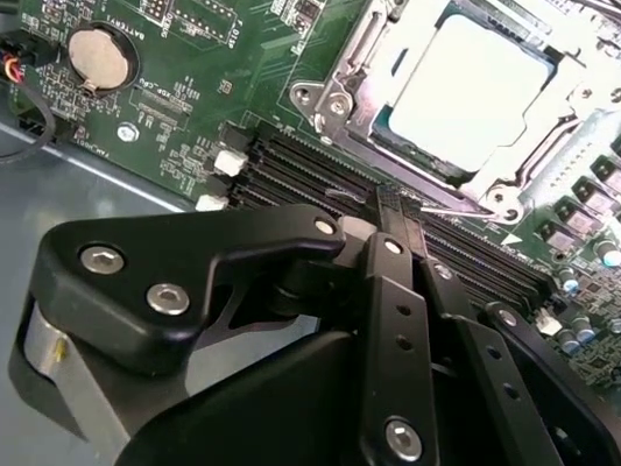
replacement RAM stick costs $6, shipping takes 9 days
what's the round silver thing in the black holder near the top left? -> a coin cell battery
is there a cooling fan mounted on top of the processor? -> No, there's no fan on it.
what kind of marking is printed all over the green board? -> small white lettering and outlines
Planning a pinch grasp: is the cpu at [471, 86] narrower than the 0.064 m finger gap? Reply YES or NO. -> YES
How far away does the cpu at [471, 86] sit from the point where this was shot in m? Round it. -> 0.15 m
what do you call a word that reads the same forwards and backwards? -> a palindrome
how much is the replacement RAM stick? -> The replacement RAM stick costs $6.
